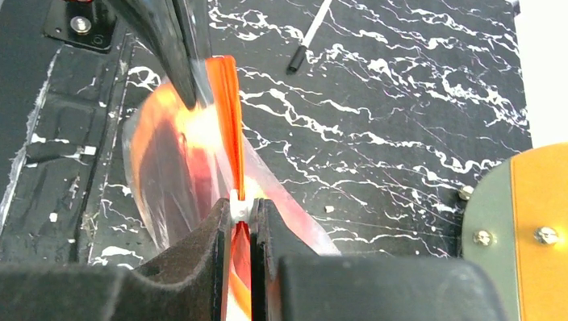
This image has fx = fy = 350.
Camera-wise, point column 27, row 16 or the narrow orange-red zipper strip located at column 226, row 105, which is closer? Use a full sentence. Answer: Of point column 27, row 16 and the narrow orange-red zipper strip located at column 226, row 105, nearest the camera position is the narrow orange-red zipper strip located at column 226, row 105.
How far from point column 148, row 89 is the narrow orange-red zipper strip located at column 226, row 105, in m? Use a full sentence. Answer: In the real scene, the narrow orange-red zipper strip located at column 226, row 105 and point column 148, row 89 are separated by 0.29 m, point to point.
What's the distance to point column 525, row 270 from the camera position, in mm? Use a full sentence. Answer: Looking through the camera, point column 525, row 270 is about 420 mm away.
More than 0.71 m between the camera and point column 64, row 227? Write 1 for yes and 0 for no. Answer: 0
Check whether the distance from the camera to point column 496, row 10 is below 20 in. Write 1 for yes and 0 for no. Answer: 0
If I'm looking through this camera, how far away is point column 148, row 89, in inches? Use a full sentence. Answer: The depth of point column 148, row 89 is 15 in.
